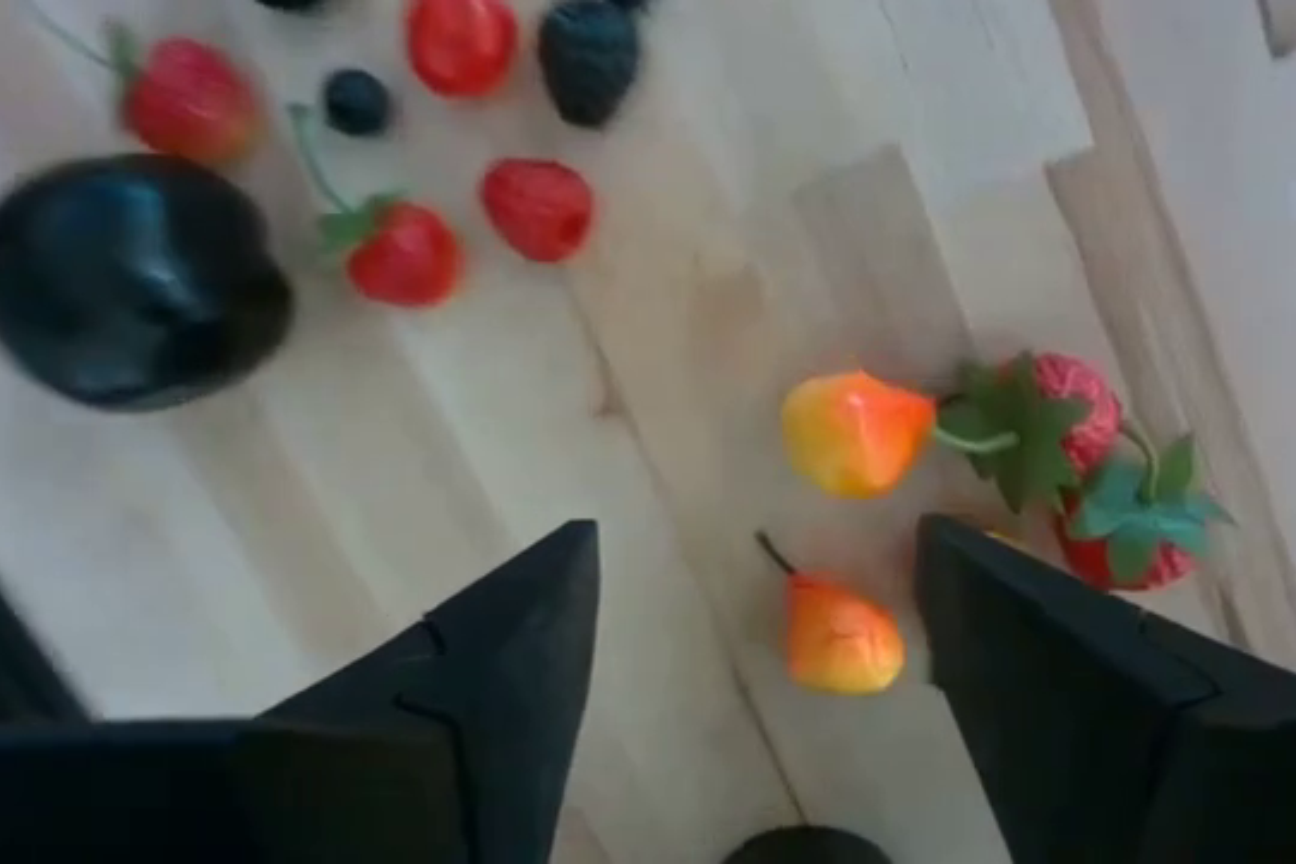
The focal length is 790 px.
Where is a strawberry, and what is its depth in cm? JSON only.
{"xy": [538, 195], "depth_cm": 17.7}
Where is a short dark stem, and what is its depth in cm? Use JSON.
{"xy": [762, 536], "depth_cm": 21.4}
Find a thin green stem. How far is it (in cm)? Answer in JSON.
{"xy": [303, 123], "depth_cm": 18.9}
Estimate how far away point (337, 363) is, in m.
0.20
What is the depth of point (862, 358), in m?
0.20
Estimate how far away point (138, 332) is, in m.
0.16
